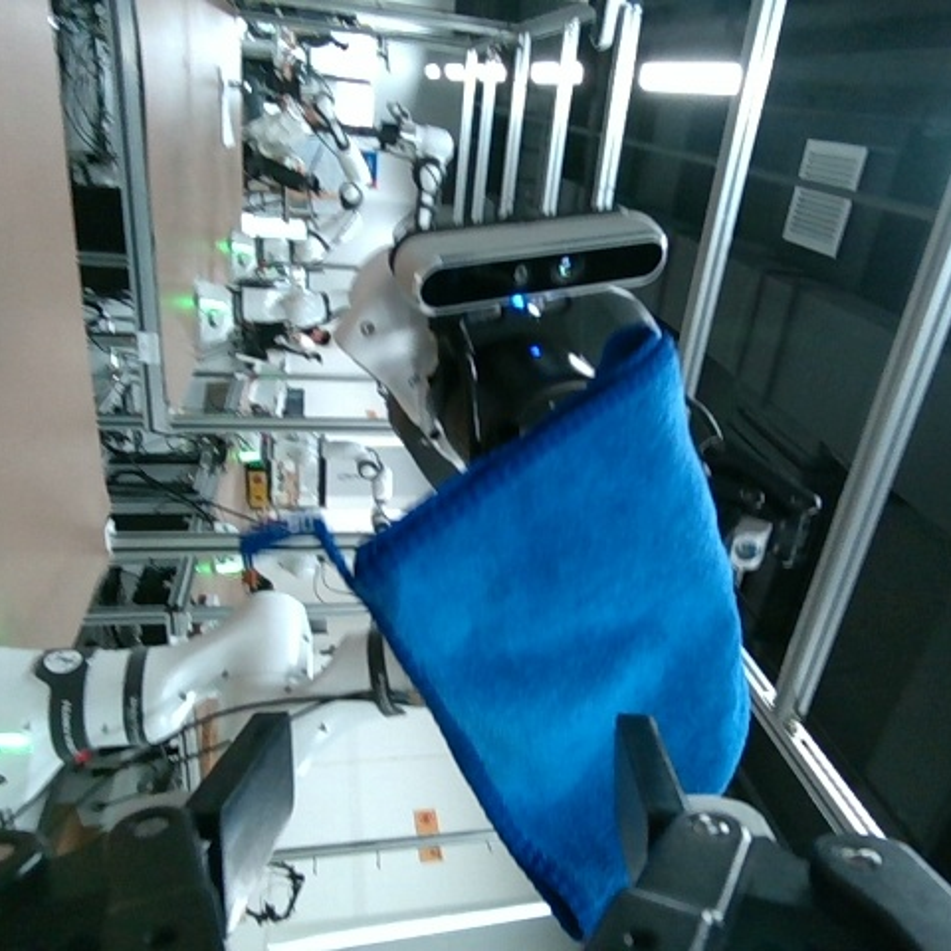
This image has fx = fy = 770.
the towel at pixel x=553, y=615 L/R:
Right.
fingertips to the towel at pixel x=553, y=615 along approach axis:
7 cm.
